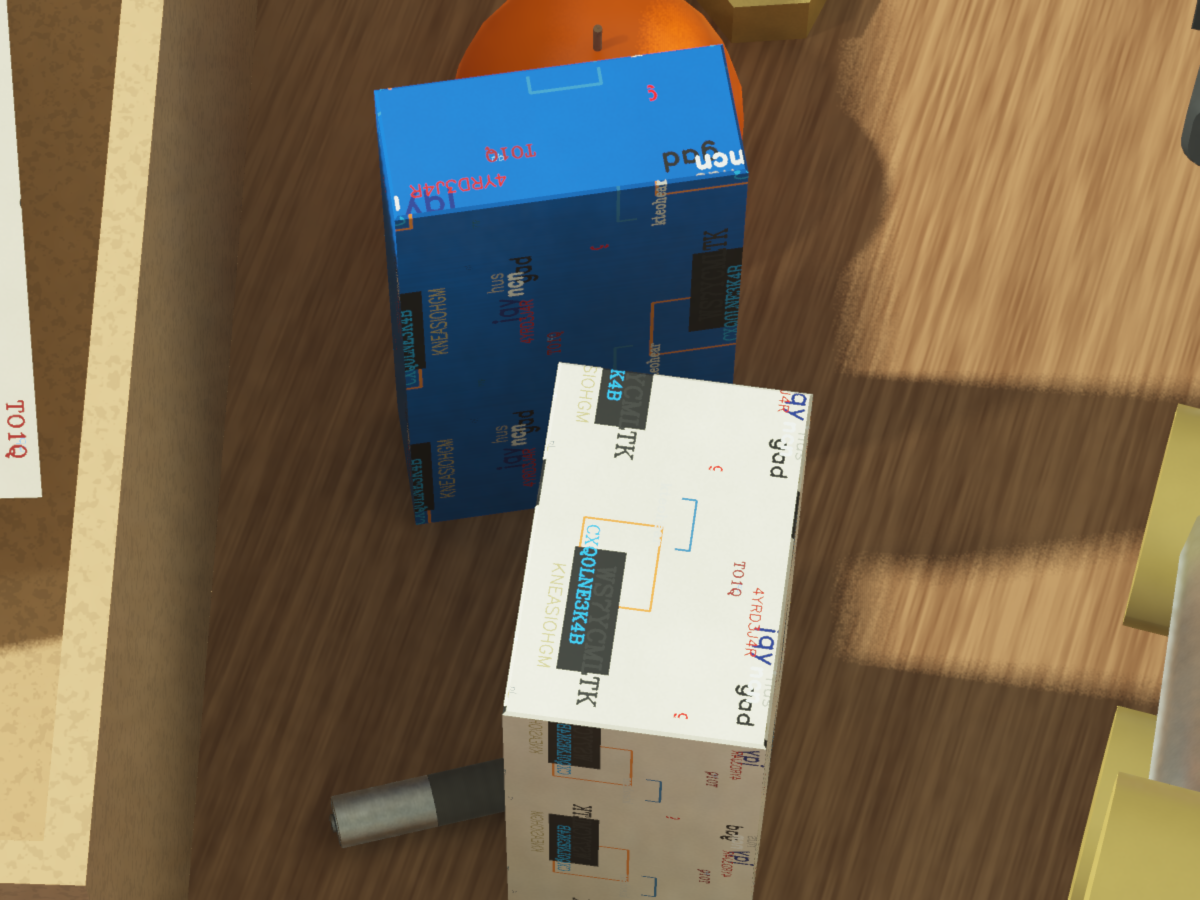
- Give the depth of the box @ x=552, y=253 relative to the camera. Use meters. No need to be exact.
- ~1.1m
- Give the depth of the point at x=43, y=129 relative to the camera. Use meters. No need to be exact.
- ~1.3m
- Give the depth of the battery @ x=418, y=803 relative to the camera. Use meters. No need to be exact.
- ~1.2m
